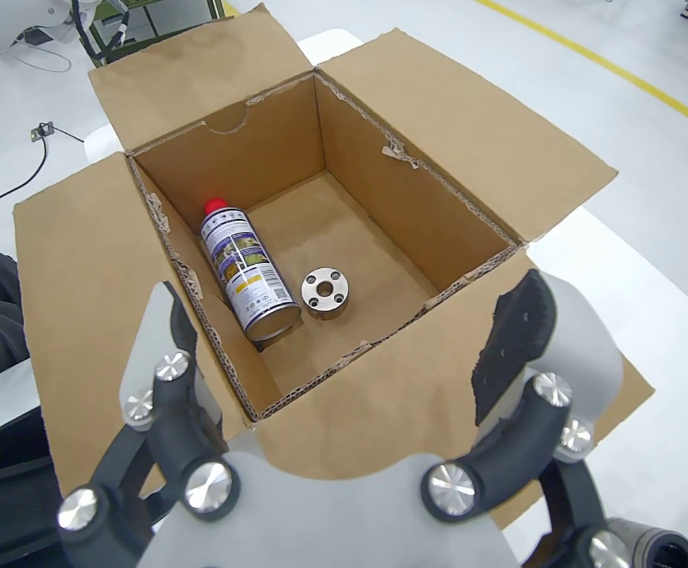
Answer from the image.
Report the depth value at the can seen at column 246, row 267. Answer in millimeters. 352 mm.
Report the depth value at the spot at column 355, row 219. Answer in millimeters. 447 mm.
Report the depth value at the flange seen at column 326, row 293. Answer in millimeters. 396 mm.
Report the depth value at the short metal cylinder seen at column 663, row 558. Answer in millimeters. 233 mm.
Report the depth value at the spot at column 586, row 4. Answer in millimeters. 1913 mm.
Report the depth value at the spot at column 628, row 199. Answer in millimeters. 1207 mm.
